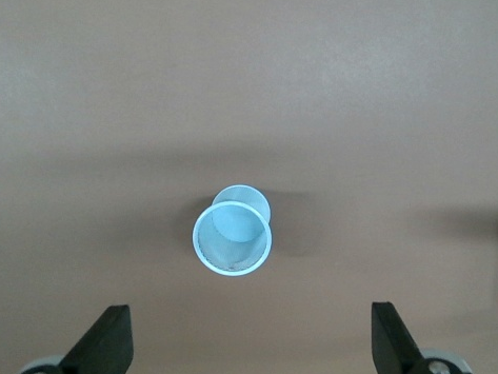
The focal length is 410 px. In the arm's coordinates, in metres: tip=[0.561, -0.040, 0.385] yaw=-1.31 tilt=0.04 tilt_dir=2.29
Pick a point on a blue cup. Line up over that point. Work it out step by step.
Blue cup: at (231, 234)
Going straight down, the gripper lands at: (280, 167)
Error right in the image ≈ -0.068 m
Error up in the image ≈ -0.091 m
Image right, in the arm's axes = (cos(yaw), sin(yaw)) = (cos(-1.31), sin(-1.31)) = (0.258, -0.966)
Image up, in the arm's axes = (-sin(yaw), cos(yaw)) = (0.966, 0.258)
Move = error right · image right + error up · image up = -0.068 · (0.258, -0.966) + (-0.091) · (0.966, 0.258) = (-0.105, 0.042) m
Target = tip + move = (0.561, -0.040) + (-0.105, 0.042) = (0.456, 0.002) m
Distance to move = √((-0.105)² + 0.042²) = 0.113 m
Lined up to begin with (within 0.02 m)? 0.113 ≥ 0.02, so no
